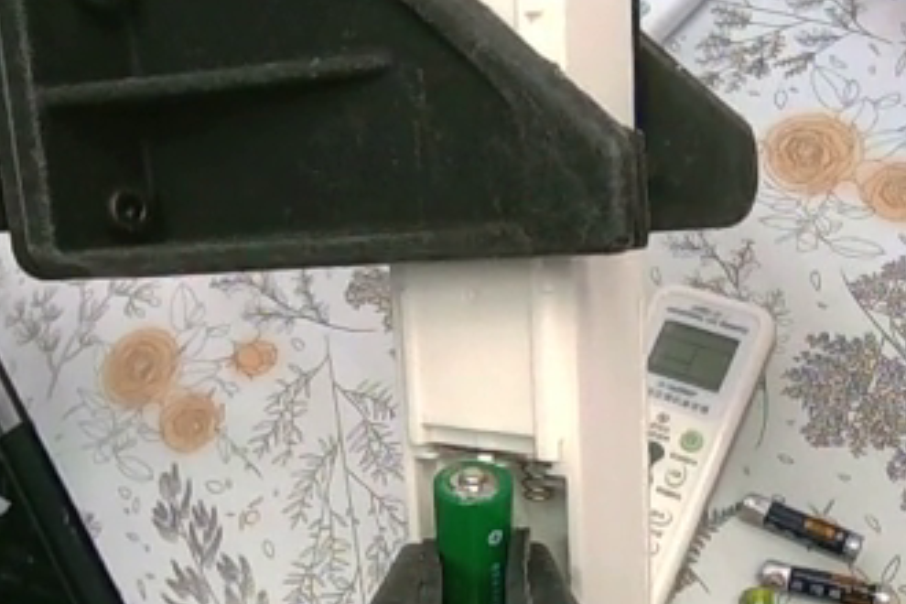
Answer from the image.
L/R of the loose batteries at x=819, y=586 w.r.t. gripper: right
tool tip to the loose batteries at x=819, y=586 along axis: 11.4 cm
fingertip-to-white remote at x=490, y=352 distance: 3.2 cm
